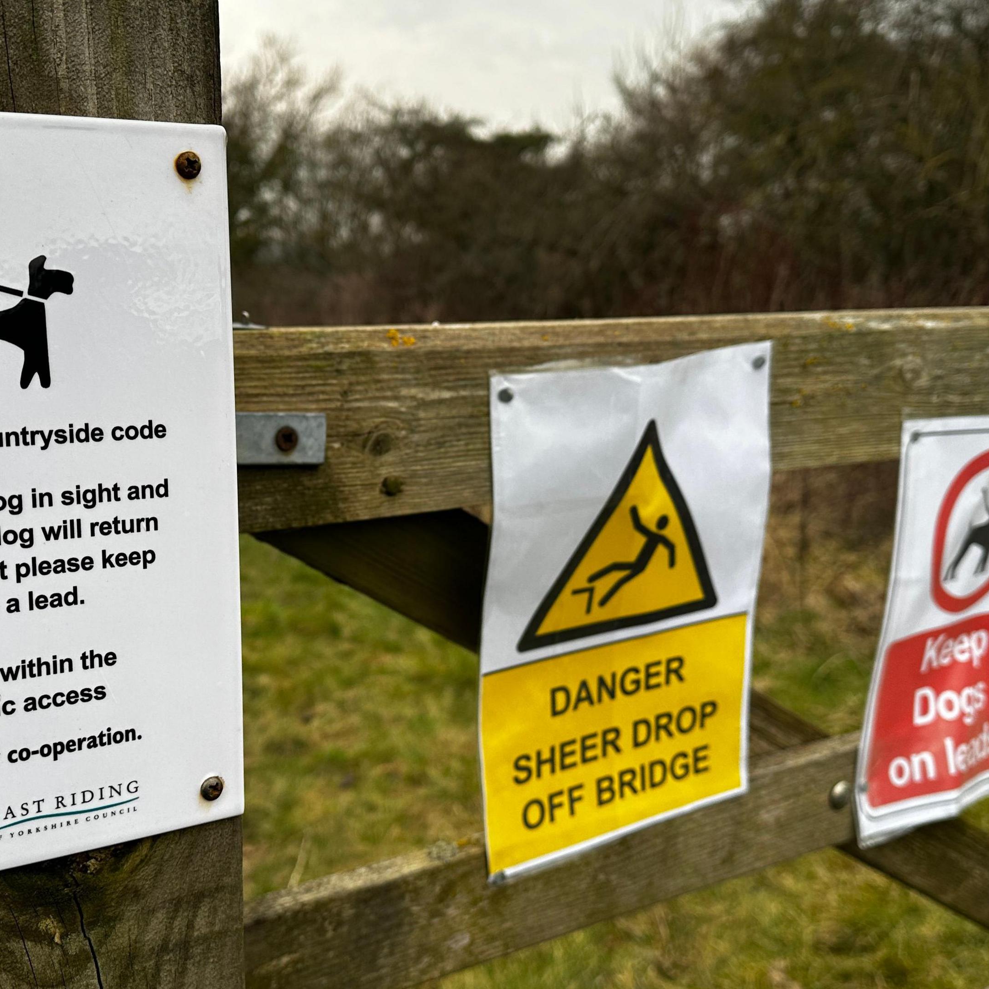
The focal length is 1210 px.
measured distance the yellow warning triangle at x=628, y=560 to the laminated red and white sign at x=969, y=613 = 32 centimeters.
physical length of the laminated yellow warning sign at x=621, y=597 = 28 centimeters.
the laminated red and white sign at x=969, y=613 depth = 84 centimeters.
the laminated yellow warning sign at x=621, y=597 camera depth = 69 centimeters.
